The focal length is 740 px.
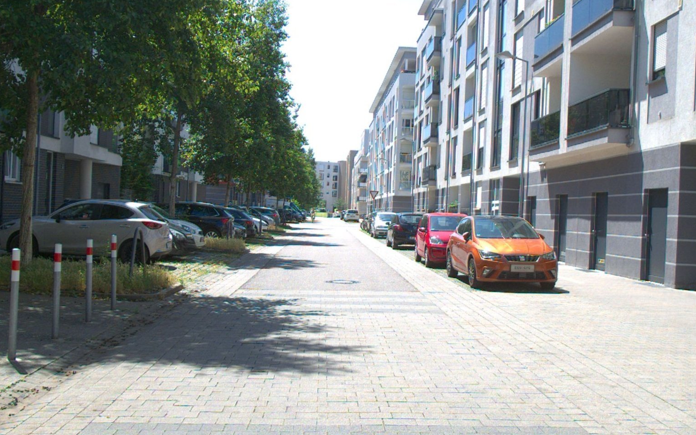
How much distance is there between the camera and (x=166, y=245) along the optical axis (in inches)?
693

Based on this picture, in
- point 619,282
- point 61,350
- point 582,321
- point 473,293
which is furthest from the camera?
point 619,282

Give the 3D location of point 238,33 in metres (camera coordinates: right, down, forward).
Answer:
(-1.98, -3.18, 13.29)

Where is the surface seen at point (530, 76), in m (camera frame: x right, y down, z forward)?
(7.04, -5.19, 28.45)

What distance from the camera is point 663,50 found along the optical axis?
1732 cm

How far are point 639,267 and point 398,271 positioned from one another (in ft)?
19.5

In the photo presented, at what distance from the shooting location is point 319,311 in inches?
450

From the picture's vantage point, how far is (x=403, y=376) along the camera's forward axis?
6.99 m

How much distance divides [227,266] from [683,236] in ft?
37.1

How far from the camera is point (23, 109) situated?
13.9m

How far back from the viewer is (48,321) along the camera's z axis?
9.33 m

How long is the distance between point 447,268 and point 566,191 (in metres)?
5.86

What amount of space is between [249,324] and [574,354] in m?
4.18

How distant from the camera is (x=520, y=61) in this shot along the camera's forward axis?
2825cm

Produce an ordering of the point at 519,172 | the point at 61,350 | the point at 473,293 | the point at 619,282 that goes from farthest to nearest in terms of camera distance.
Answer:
1. the point at 519,172
2. the point at 619,282
3. the point at 473,293
4. the point at 61,350

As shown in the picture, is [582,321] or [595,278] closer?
[582,321]

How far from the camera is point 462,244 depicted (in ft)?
53.9

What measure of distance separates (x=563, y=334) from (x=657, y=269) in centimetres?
910

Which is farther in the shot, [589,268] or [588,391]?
[589,268]

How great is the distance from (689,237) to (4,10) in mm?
13972

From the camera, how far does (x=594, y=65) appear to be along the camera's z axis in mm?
21980

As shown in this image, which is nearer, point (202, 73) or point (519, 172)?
point (202, 73)

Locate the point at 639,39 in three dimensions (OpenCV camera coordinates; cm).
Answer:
(726, -424, 1840)
